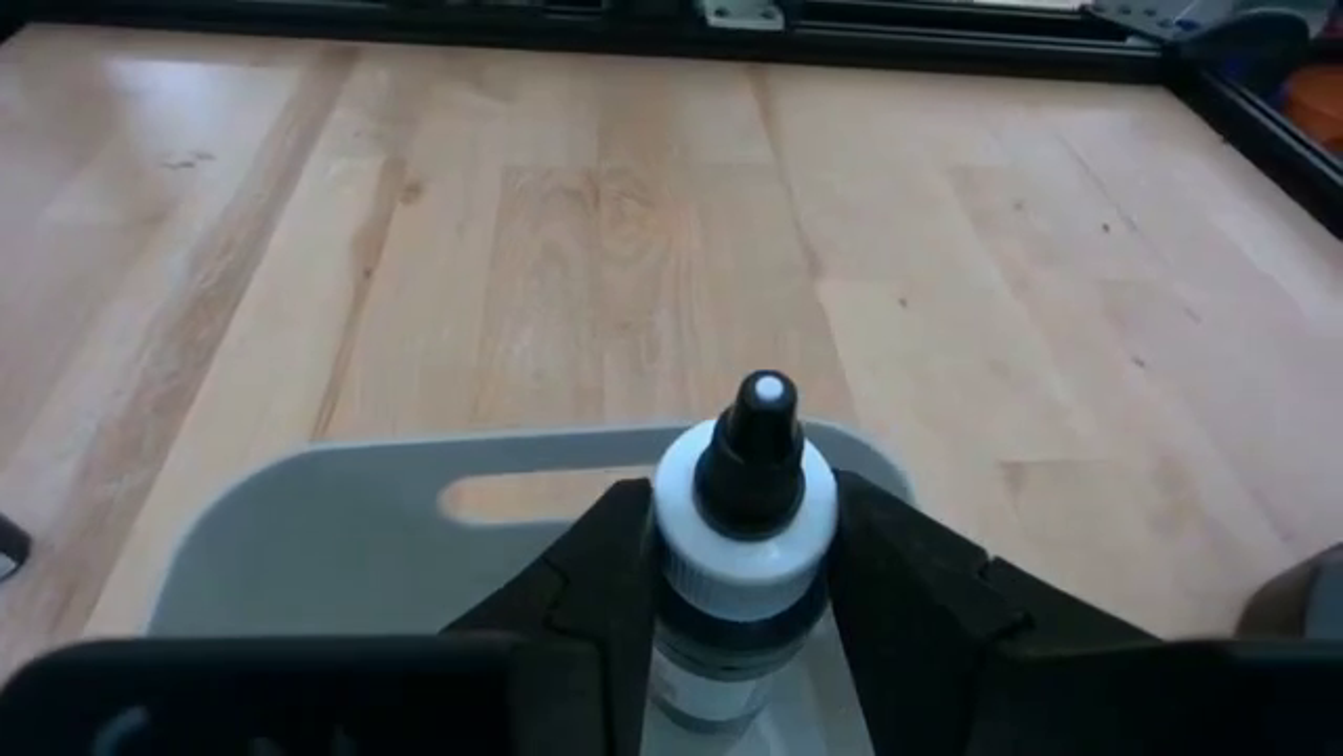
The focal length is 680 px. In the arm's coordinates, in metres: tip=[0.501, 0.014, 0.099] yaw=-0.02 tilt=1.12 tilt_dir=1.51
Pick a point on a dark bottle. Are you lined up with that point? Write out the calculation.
Dark bottle: pixel (739, 549)
Where the gripper would land if lowered straight down: (685, 712)
Offset right in the image ≈ -0.004 m
Offset up in the image ≈ -0.016 m, ignoring height (the point only appears above the landing spot because of the viewpoint)
Image right, in the arm's axes = (cos(yaw), sin(yaw)) = (cos(-0.02), sin(-0.02)) = (1.000, -0.020)
Image up, in the arm's axes = (-sin(yaw), cos(yaw)) = (0.020, 1.000)
Move = offset right · image right + offset up · image up = -0.004 · (1.000, -0.020) + (-0.016) · (0.020, 1.000) = (-0.004, -0.016) m
New position = tip + move = (0.501, 0.014) + (-0.004, -0.016) = (0.497, -0.002) m
Distance to move = √((-0.004)² + (-0.016)²) = 0.016 m
Lined up (within 0.02 m)? 0.016 < 0.02, so yes
